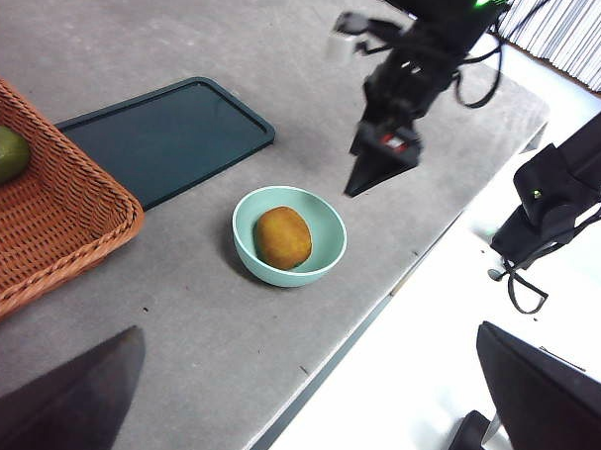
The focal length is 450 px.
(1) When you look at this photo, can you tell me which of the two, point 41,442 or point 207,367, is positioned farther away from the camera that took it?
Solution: Point 207,367 is farther.
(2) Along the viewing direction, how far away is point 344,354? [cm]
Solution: Around 44.9 centimeters.
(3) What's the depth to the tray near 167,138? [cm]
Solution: 58.1 centimeters from the camera.
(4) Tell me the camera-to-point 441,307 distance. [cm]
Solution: It's 51.3 centimeters away.
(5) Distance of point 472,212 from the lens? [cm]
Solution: Close to 64.1 centimeters.
